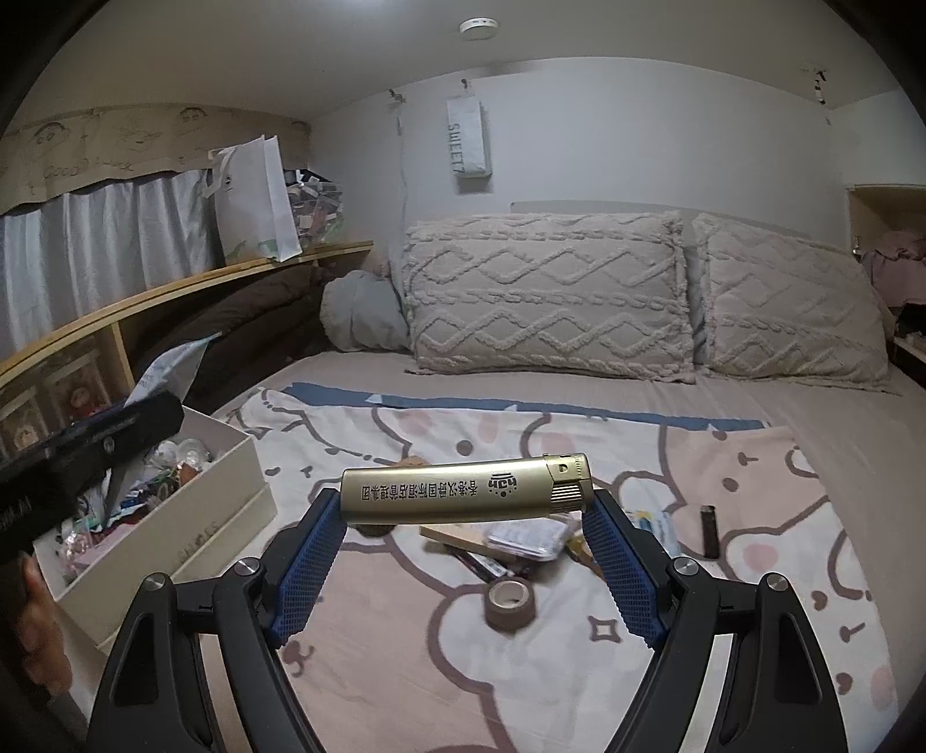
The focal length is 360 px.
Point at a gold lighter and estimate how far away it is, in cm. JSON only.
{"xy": [466, 490], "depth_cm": 10.6}
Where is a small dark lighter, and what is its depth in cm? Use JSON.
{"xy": [709, 530], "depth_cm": 29.5}
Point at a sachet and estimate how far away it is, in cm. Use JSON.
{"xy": [170, 370], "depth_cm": 10.8}
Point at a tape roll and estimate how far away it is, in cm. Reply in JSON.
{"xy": [511, 602], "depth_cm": 24.4}
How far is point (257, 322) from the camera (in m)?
0.748
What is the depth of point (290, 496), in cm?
42.3
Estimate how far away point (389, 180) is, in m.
1.161
